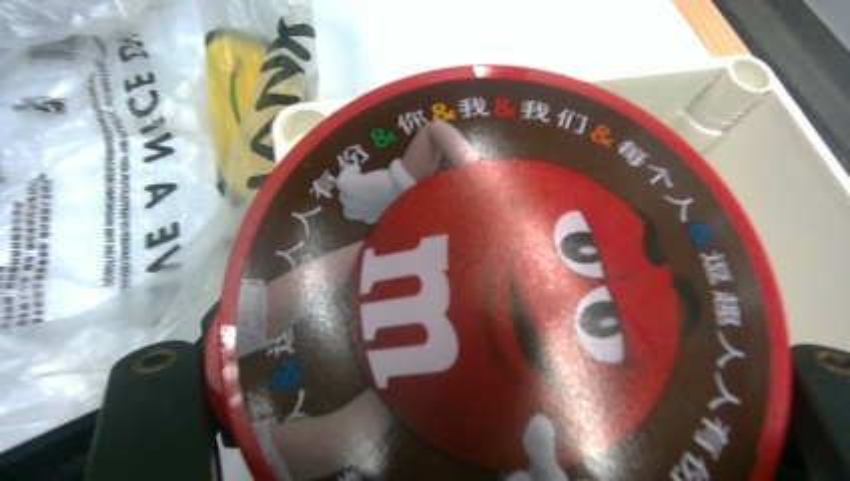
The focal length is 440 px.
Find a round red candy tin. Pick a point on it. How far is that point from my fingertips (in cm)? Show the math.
Where the fingertips would meet: at (458, 265), depth ~ 11.2 cm
Round red candy tin: at (500, 317), depth ~ 4.4 cm
Ahead = object depth - fingertip depth = 4.4 - 11.2 = -6.8 cm
Right of the fingertips ~ -0.1 cm
Down from the fingertips ~ 0.1 cm
Straight-line distance = sqrt(ahead**2 + right**2 + down**2) = sqrt((-6.8)**2 + (-0.1)**2 + 0.1**2) = 6.8 cm
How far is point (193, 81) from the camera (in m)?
0.232
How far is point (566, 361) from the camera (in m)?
0.043
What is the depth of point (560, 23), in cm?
28.8
